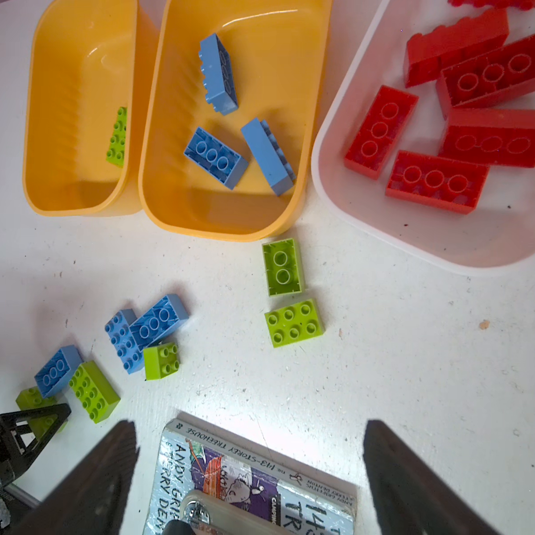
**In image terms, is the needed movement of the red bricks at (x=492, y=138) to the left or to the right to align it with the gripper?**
Left

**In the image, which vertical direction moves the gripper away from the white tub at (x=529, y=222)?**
Down

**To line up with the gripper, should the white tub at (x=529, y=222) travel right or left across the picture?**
Left

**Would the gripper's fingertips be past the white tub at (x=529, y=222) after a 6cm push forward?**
Nope

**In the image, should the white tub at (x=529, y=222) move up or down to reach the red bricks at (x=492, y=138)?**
Up

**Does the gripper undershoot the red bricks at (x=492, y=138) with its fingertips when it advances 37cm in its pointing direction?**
Nope

